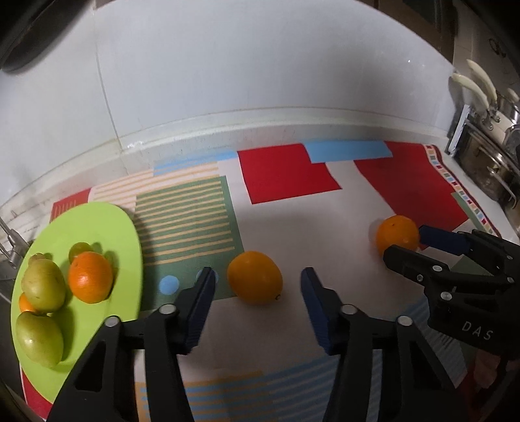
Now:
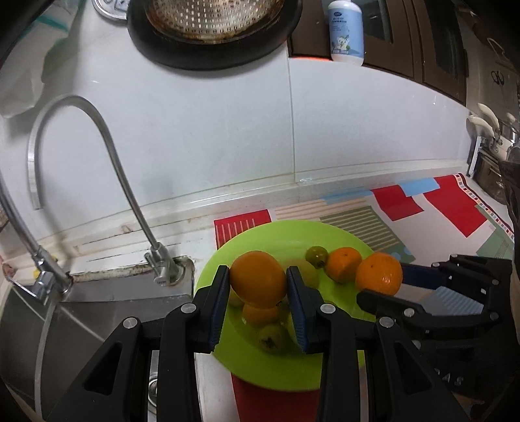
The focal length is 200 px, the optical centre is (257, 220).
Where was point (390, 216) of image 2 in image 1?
[253, 196]
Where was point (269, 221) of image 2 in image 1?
[85, 202]
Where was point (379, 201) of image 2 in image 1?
[244, 169]
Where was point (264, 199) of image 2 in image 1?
[90, 175]
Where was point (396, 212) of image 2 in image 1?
[269, 189]
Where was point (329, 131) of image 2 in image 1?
[153, 74]
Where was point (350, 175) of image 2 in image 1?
[202, 130]
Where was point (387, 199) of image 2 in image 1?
[264, 165]
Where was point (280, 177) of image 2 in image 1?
[104, 147]
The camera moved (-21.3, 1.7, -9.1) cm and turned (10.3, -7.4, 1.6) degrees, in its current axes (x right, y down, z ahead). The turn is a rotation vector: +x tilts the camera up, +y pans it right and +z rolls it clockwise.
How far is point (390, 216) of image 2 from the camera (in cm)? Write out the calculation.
Same point in image 1: (253, 196)
Lens distortion: too large to triangulate
Depth ≈ 29.7 cm
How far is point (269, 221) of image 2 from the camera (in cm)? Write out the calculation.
Same point in image 1: (85, 202)
Lens distortion: too large to triangulate
Depth ≈ 30.4 cm
